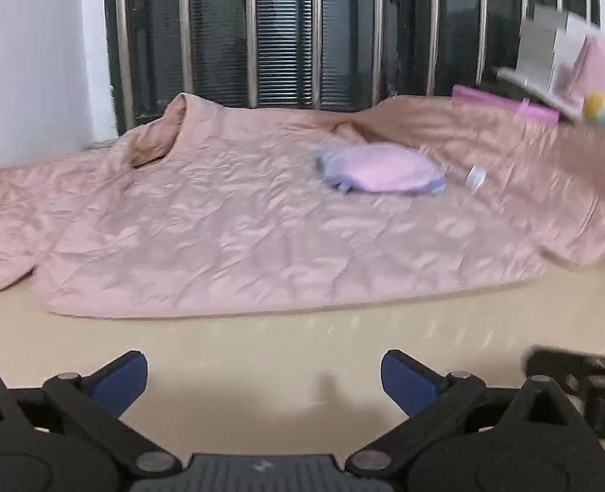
- Estimate the camera's range to pixel x=131, y=59. Answer in millimeters. Answer in JSON.
- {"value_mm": 646}
- Hey, which is nearer the camera, pixel x=493, y=265 or pixel x=476, y=368? Answer in JSON.
- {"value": "pixel x=476, y=368"}
- Looking from the camera, how much further away is pixel x=251, y=173 than pixel x=223, y=384? Answer in millimeters. Answer in JSON.
- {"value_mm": 300}
